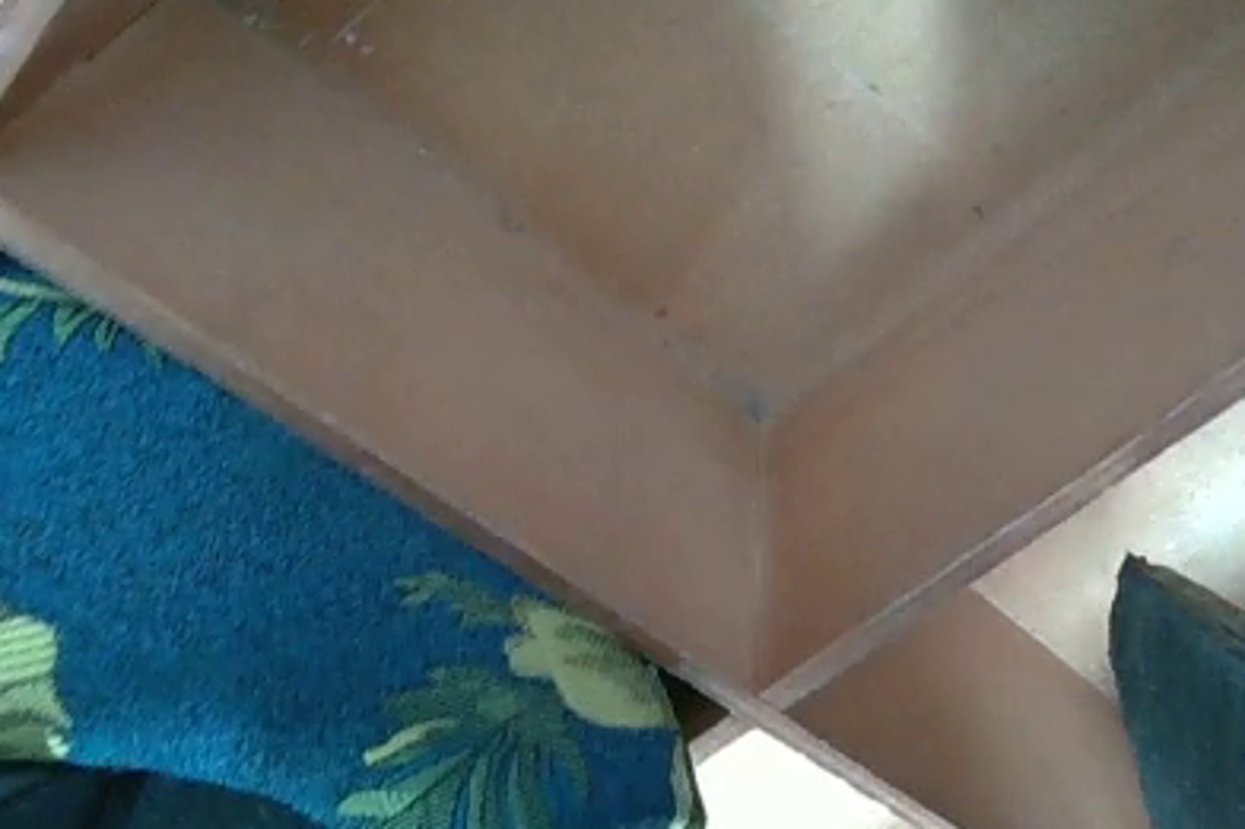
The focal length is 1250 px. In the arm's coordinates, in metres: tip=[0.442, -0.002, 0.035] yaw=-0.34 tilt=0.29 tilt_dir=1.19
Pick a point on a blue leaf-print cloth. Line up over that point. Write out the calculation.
Blue leaf-print cloth: pixel (144, 547)
Spot straight below the gripper: (746, 586)
Error right in the image ≈ -0.046 m
Error up in the image ≈ 0.038 m
Image right, in the arm's axes = (cos(yaw), sin(yaw)) = (cos(-0.34), sin(-0.34)) = (0.943, -0.333)
Image up, in the arm's axes = (-sin(yaw), cos(yaw)) = (0.333, 0.943)
Move = error right · image right + error up · image up = -0.046 · (0.943, -0.333) + 0.038 · (0.333, 0.943) = (-0.031, 0.051) m
Target = tip + move = (0.442, -0.002) + (-0.031, 0.051) = (0.411, 0.049) m
Length of the move = √((-0.031)² + 0.051²) = 0.060 m
Lined up to begin with (within 0.02 m)? 0.060 ≥ 0.02, so no
